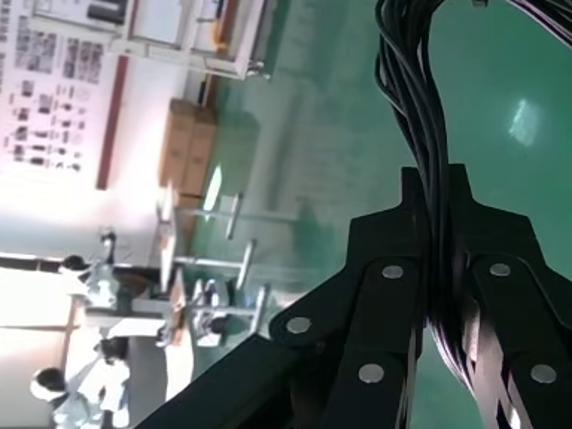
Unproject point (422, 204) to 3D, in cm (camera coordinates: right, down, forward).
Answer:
(3.2, -0.2, 15.0)

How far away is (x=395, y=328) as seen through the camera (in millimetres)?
107

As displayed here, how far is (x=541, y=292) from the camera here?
0.115 meters

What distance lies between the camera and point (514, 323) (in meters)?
0.104

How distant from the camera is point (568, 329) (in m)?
0.105

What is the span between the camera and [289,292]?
14.055 ft

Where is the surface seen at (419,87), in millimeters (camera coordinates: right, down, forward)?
(31, -30, 148)

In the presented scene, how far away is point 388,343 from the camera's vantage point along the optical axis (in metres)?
0.103

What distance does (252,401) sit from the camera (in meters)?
0.096

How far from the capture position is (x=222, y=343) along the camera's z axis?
4926 mm

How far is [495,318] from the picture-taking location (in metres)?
0.106
